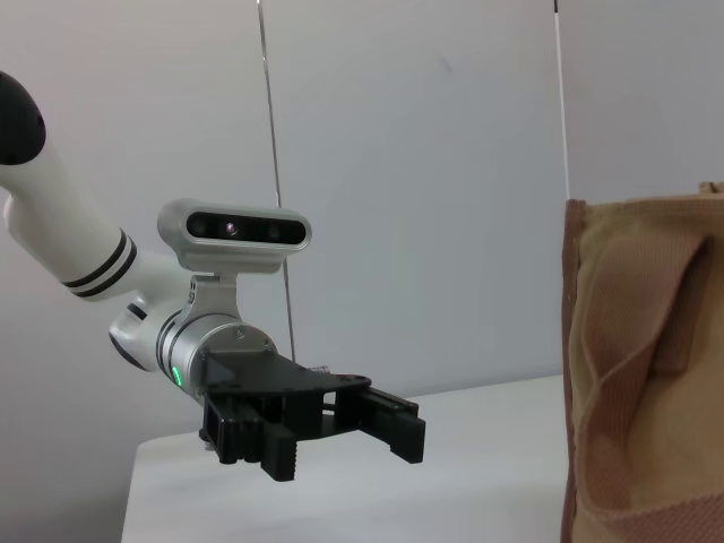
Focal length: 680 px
Looking at the spot at <391, 489> and the spot at <483, 32>, what sits nearer the lens is the spot at <391, 489>.
The vector from the spot at <483, 32> to the spot at <603, 441> has a length of 72 cm.
From the viewpoint of this photo, the spot at <155, 471> is 74 cm away.
The spot at <365, 69> lies at roughly 86 cm from the camera.
The spot at <103, 105> lies at roughly 80 cm from the camera.
Of the spot at <603, 441> and the spot at <181, 251>, the more remote from the camera is the spot at <181, 251>.
